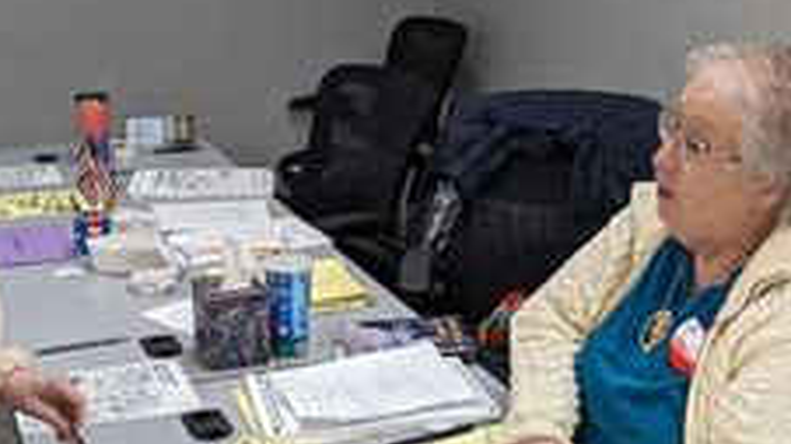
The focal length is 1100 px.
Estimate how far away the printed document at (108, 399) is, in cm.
170.6
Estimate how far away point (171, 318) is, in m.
2.004
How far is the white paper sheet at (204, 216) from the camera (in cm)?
257.6
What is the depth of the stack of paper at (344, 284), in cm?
210.4
